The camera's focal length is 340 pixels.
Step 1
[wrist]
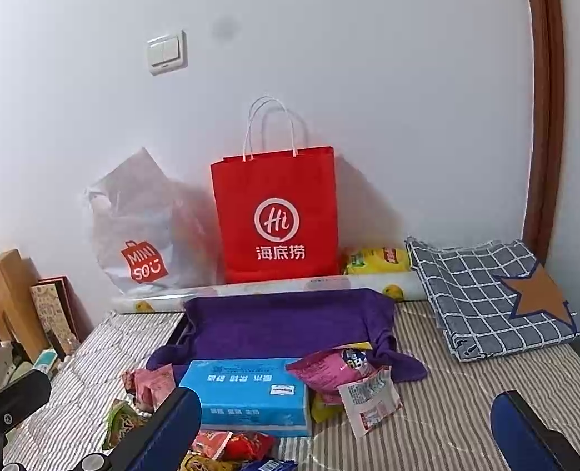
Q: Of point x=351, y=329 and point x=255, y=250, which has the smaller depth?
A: Point x=351, y=329
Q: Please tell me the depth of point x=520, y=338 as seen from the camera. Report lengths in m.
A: 0.408 m
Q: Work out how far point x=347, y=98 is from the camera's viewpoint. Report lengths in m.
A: 0.645 m
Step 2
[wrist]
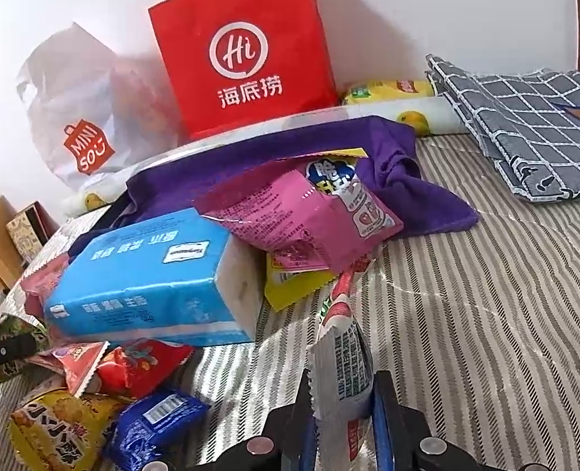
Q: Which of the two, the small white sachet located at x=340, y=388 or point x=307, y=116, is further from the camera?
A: Point x=307, y=116
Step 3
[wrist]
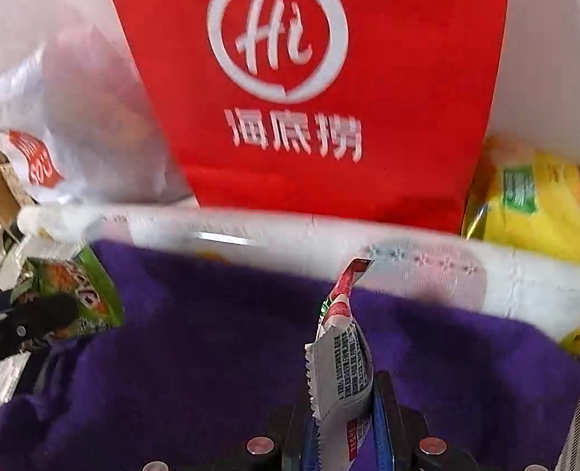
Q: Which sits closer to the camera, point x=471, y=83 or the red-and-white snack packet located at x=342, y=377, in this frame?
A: The red-and-white snack packet located at x=342, y=377
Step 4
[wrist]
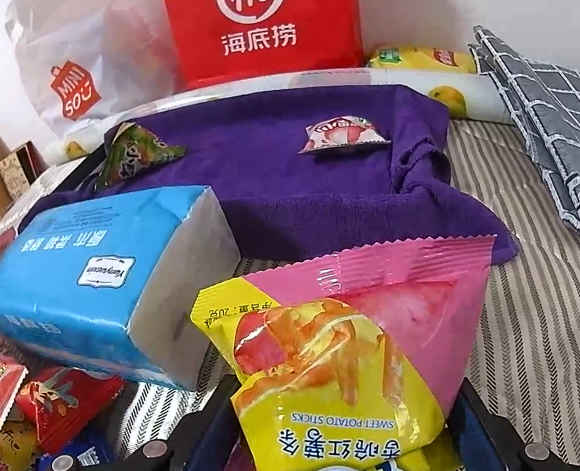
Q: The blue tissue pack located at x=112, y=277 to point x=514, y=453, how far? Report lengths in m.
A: 0.142 m
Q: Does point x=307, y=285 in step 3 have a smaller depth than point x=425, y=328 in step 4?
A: No
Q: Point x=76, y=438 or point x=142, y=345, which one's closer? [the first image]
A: Point x=76, y=438
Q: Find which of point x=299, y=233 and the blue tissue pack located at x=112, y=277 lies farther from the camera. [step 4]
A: Point x=299, y=233
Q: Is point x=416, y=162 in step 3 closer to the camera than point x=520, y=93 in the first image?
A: Yes
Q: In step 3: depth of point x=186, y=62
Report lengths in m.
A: 0.194 m
